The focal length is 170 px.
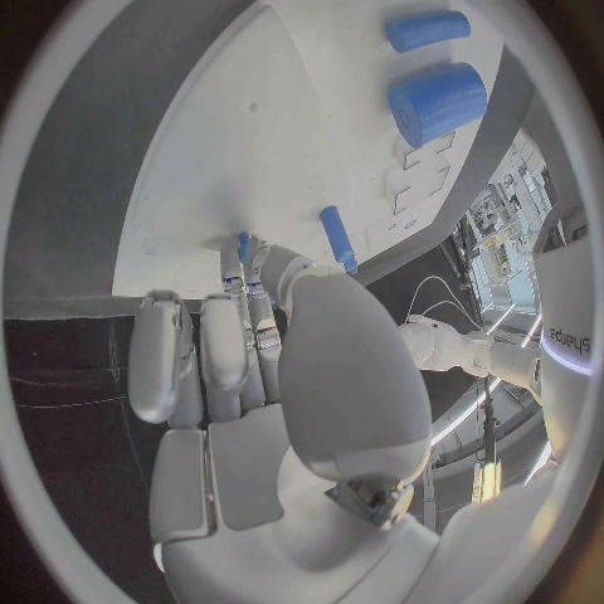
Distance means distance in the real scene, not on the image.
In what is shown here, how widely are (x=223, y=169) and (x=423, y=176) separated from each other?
0.579ft

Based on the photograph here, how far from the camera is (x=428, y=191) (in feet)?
0.47

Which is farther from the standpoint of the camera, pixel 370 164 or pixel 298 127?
pixel 370 164

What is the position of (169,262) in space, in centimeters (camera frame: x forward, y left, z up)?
(13.2, 11.9, 2.9)

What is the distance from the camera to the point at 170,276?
150 millimetres

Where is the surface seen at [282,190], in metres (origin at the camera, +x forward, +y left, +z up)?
(0.119, 0.011, 0.067)

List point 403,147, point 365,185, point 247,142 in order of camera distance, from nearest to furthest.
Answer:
point 247,142, point 403,147, point 365,185

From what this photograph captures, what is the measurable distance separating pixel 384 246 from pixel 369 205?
0.523 feet

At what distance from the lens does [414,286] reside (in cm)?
62.1

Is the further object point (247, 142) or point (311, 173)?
point (311, 173)

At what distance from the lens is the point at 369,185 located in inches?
5.64

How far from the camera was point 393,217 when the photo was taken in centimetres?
20.4

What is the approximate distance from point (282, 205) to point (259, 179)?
0.03 metres

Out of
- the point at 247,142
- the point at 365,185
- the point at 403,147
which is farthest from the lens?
the point at 365,185

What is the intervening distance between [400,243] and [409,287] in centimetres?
36.4

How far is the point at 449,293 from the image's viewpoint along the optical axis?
568 millimetres

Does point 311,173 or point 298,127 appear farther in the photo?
point 311,173

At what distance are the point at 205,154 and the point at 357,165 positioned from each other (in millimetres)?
114

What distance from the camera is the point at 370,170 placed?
0.13 meters

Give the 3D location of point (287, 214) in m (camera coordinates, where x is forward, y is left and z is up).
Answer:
(0.145, 0.008, 0.062)

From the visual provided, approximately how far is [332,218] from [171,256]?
149 mm

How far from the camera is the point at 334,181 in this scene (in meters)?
0.13

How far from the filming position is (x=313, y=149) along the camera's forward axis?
0.10 metres
